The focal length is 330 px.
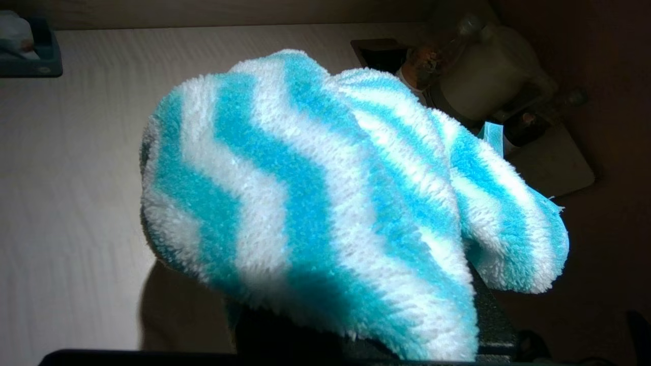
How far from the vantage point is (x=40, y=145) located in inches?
16.33

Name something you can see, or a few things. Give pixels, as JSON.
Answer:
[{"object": "cloth", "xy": [330, 204]}]

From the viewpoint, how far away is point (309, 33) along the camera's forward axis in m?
0.666

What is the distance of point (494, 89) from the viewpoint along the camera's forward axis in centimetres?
63.5

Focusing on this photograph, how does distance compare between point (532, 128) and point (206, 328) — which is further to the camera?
point (532, 128)

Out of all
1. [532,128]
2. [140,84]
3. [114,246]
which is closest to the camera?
[114,246]

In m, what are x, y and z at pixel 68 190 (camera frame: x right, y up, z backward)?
(-0.322, -0.005, -0.409)

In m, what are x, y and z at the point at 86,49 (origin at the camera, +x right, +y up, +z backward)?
(-0.350, 0.202, -0.477)

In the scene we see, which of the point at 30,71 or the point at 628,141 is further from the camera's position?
the point at 628,141

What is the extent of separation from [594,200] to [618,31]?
0.305 metres

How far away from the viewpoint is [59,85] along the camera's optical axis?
17.60 inches

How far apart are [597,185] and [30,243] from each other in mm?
906

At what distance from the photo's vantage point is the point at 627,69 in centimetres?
55.9

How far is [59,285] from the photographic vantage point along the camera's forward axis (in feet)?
1.227

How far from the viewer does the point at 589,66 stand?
59.9cm

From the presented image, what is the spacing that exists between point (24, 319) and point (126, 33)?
1.353ft

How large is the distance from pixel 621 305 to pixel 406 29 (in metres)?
0.734

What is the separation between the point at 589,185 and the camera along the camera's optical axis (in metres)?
0.639
